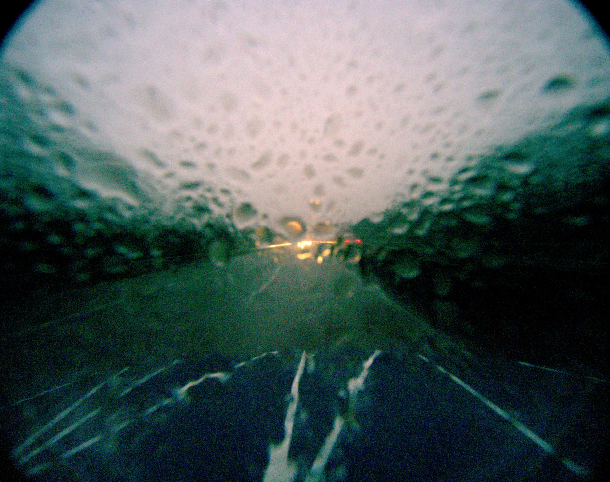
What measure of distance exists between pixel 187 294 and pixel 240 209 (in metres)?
64.1

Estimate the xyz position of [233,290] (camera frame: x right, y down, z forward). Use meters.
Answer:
(-2.62, 1.68, 7.70)

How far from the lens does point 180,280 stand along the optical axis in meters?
10.2

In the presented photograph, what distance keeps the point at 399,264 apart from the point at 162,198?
4243cm

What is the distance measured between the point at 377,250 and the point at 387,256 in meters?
2.37

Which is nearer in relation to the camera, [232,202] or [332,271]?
[332,271]

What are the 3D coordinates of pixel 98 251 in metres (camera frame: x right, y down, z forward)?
(-27.29, 1.10, 28.08)

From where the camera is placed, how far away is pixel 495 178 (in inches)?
1572

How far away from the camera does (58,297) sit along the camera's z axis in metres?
7.66

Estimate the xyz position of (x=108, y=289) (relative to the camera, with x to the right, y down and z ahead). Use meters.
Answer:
(-7.90, 1.86, 8.56)

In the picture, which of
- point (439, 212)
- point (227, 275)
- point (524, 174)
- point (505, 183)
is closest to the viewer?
point (227, 275)

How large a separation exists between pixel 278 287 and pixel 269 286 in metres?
0.66

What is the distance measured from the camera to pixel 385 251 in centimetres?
1149

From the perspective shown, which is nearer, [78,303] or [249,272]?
[78,303]

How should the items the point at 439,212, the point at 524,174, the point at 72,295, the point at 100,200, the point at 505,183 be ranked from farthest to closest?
the point at 439,212 → the point at 505,183 → the point at 100,200 → the point at 524,174 → the point at 72,295

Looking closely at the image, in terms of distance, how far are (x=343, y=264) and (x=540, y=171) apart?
54.3 m

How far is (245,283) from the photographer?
8.89 m

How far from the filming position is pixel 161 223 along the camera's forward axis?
133ft

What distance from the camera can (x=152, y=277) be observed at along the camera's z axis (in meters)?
11.4

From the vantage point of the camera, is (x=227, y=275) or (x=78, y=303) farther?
(x=227, y=275)

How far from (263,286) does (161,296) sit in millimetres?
3342

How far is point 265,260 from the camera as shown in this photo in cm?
1900

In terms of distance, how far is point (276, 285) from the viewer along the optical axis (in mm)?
7866
